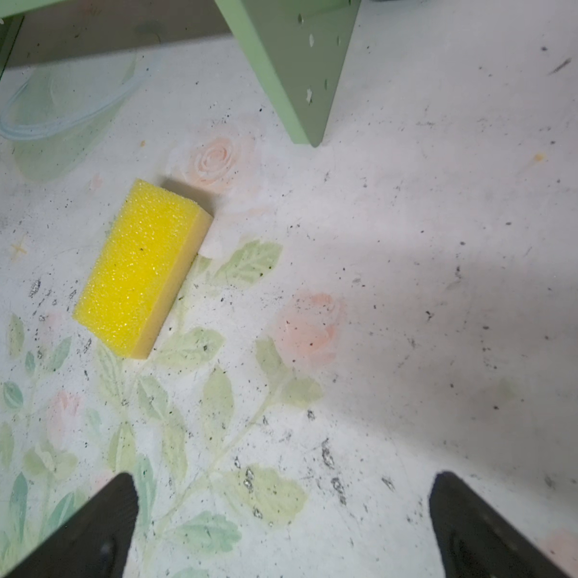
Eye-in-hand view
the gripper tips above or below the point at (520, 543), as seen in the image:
Above.
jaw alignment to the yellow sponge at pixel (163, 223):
9 centimetres left; 3 centimetres up.
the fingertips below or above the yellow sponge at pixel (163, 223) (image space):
Below.
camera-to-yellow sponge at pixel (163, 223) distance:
24 centimetres.
